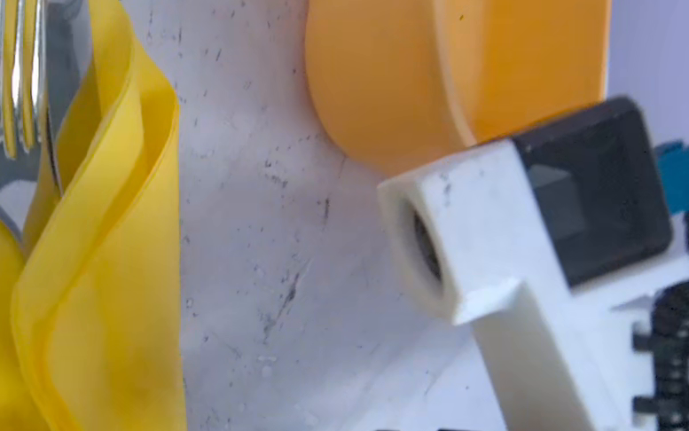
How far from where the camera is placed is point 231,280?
0.214m

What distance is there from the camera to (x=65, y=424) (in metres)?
0.140

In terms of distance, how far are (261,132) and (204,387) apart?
0.092 m

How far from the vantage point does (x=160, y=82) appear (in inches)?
7.25

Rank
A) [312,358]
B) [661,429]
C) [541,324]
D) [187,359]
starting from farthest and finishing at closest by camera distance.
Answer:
[312,358], [187,359], [661,429], [541,324]

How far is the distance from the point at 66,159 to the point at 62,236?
2.9cm

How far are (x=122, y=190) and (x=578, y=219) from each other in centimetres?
11.1

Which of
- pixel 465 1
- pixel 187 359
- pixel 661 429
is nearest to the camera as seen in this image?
pixel 661 429

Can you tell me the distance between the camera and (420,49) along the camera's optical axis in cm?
20.4

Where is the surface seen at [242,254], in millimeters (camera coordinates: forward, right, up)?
(220, -39, -14)

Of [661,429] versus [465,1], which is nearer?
[661,429]

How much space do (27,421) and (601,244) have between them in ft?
0.468

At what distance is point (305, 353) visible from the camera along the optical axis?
247 mm

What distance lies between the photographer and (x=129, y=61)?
176 millimetres

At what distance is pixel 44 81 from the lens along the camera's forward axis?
0.514ft

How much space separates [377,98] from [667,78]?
472 mm

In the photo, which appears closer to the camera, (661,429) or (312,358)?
(661,429)

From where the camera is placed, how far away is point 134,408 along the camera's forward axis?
0.156m

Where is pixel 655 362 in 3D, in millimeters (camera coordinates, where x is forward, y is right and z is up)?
(144, 64, -31)

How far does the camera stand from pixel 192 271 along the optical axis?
199 mm

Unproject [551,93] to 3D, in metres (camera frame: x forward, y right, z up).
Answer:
(0.340, 0.098, 0.055)

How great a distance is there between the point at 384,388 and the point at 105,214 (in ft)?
0.592

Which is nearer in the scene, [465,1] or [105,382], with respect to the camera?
[105,382]
